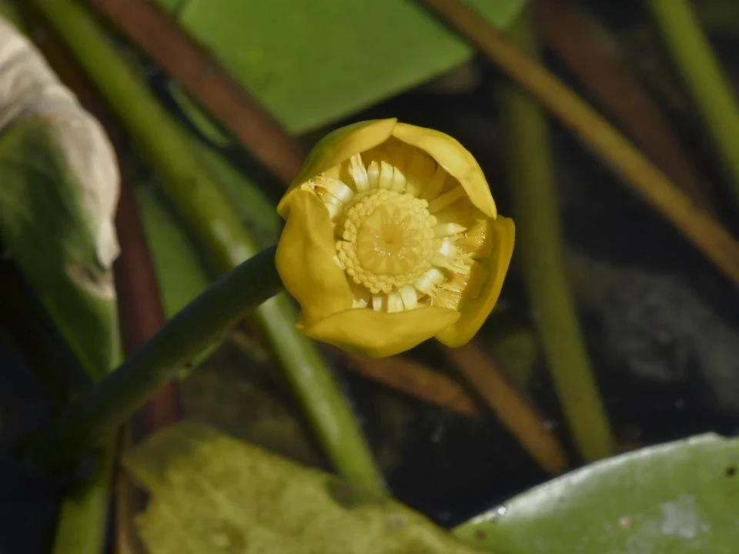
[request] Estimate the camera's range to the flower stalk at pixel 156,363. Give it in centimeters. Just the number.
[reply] 14.2
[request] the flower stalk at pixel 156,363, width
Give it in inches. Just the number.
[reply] 0.2
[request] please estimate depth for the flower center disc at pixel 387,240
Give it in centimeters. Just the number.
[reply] 11.9
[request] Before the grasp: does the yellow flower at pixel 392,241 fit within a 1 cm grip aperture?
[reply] no
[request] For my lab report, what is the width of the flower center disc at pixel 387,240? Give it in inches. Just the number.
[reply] 0.4
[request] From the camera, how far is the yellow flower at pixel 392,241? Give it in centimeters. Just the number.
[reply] 12.0
